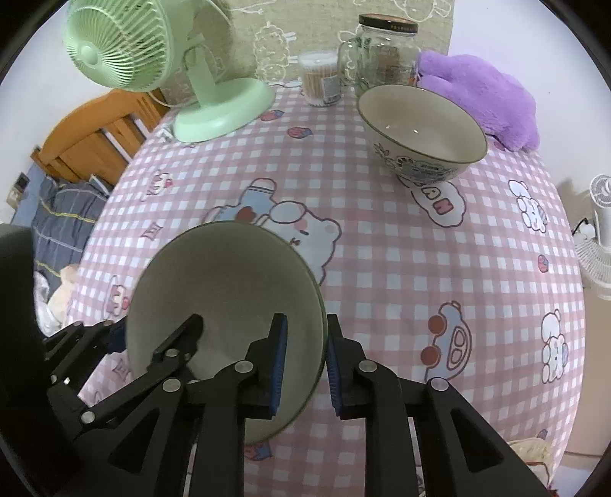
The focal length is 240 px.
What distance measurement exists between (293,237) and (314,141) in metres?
0.127

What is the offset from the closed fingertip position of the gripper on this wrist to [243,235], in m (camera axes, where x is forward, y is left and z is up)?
(0.002, 0.035, 0.052)

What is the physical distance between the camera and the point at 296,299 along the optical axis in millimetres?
121

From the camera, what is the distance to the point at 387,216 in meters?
0.200

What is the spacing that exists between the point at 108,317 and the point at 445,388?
301 mm

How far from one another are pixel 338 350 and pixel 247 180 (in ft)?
0.667

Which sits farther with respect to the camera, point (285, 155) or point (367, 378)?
point (285, 155)

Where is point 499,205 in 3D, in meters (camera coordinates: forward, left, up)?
(0.192, -0.221, 0.064)

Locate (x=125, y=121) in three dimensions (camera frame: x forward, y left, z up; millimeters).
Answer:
(386, 453, 358)

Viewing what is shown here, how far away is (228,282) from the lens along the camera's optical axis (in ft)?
0.477

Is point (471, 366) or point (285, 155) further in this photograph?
point (285, 155)

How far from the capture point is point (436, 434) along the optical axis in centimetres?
4.7

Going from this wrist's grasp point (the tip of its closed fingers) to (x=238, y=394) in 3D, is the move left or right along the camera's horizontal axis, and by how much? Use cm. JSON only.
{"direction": "left", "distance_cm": 2.2}

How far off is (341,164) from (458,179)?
13.4 centimetres

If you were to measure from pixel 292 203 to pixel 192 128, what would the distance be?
0.211 metres

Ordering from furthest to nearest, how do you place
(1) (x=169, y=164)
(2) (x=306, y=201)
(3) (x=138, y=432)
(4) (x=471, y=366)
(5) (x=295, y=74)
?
(5) (x=295, y=74)
(1) (x=169, y=164)
(2) (x=306, y=201)
(4) (x=471, y=366)
(3) (x=138, y=432)

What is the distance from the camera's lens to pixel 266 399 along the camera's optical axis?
0.065 m

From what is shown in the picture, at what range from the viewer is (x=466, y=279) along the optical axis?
0.170 meters

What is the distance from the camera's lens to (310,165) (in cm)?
23.2

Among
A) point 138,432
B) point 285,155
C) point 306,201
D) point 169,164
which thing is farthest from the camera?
point 169,164

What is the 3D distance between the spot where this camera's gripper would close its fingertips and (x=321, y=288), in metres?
0.057

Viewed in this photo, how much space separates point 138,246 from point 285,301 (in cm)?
20.5

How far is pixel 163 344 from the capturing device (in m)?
0.109

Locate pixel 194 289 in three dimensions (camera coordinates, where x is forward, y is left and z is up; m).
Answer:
(0.145, 0.073, -0.018)

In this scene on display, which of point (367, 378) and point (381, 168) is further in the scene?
point (381, 168)

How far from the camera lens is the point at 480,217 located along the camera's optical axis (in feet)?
0.620

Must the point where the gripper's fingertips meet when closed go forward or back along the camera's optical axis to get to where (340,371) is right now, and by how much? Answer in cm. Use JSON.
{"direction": "back", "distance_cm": 5.2}
